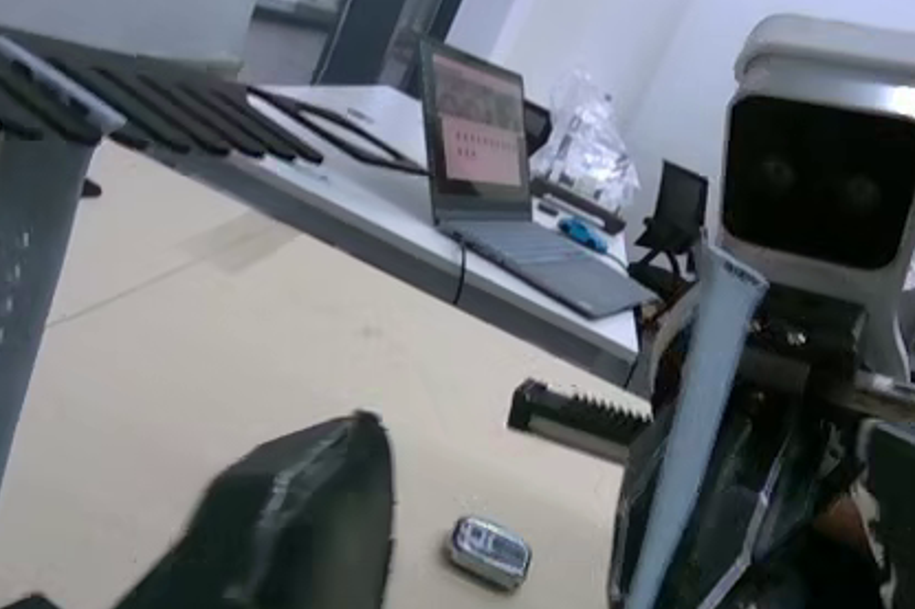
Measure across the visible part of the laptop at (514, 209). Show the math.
True span ~ 31.8 cm
Edges: (421, 57), (577, 311)
Apparent span = sqrt((577 - 421)**2 + (311 - 57)**2) = 298 px
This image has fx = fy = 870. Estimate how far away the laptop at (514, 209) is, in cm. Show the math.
Depth = focal length * true span / apparent span = 870 * 31.8 / 298 = 92.8 cm
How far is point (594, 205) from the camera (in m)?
1.312
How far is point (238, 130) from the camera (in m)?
0.148
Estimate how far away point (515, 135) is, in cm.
107.0
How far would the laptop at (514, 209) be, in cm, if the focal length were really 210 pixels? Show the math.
Depth = focal length * true span / apparent span = 210 * 31.8 / 298 = 22.4 cm
